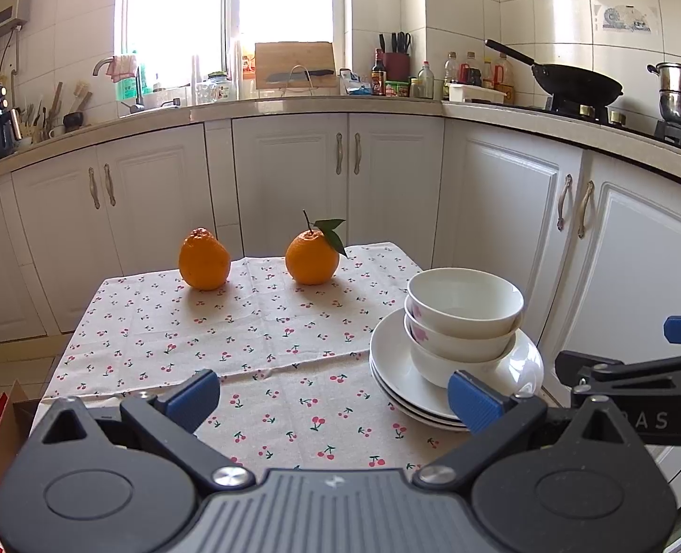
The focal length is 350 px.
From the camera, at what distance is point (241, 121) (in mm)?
1005

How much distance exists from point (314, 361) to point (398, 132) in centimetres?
101.9

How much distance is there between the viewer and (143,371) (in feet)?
1.17

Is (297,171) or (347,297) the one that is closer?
(347,297)

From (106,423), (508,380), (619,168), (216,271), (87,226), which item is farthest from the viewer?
(87,226)

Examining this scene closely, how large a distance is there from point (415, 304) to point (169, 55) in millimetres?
1660

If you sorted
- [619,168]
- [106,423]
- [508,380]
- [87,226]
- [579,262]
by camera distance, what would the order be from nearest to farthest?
[106,423], [508,380], [619,168], [579,262], [87,226]

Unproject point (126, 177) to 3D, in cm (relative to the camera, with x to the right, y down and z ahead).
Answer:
(-69.1, -33.0, 95.7)

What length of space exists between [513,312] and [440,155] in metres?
1.11

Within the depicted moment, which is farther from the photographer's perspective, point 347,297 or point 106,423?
point 347,297

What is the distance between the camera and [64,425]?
6.4 centimetres

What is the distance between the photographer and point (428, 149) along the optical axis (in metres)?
1.23

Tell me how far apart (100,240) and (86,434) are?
4.072 feet

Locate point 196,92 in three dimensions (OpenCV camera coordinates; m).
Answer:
(-0.595, -0.777, 1.235)

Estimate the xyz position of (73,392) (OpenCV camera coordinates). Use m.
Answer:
(-0.314, 0.133, 0.308)

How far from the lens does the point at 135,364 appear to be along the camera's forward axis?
36.5 centimetres

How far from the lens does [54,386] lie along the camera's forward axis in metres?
0.31

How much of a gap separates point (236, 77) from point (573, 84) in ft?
4.21

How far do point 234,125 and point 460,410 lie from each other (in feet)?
3.59

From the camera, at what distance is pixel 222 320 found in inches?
17.98

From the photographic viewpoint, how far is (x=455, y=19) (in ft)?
4.00

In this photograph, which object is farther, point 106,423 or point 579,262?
point 579,262

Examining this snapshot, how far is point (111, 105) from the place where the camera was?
3.885ft
